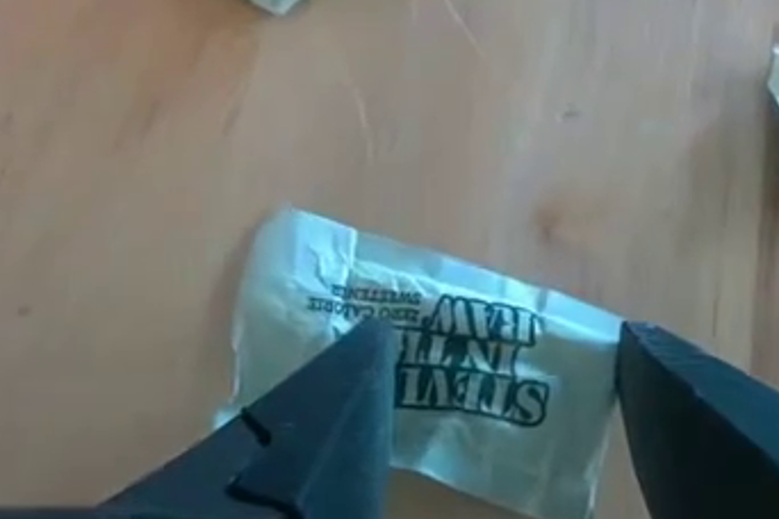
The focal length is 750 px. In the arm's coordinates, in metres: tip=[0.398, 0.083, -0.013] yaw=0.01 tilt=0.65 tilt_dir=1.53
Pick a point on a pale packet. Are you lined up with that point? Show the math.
Pale packet: pixel (509, 349)
Where the gripper would land if lowered straight down: (521, 361)
Gap right in the image ≈ -0.002 m
Gap up in the image ≈ 0.002 m
Image right, in the arm's axes = (cos(yaw), sin(yaw)) = (cos(0.01), sin(0.01)) = (1.000, 0.010)
Image up, in the arm's axes = (-sin(yaw), cos(yaw)) = (-0.010, 1.000)
Move = gap right × image right + gap up × image up = -0.002 × (1.000, 0.010) + 0.002 × (-0.010, 1.000) = (-0.002, 0.002) m
Goal = tip + move = (0.398, 0.083) + (-0.002, 0.002) = (0.396, 0.085) m
Distance to move = √((-0.002)² + 0.002²) = 0.003 m
Lined up (within 0.02 m)? 0.003 < 0.02, so yes
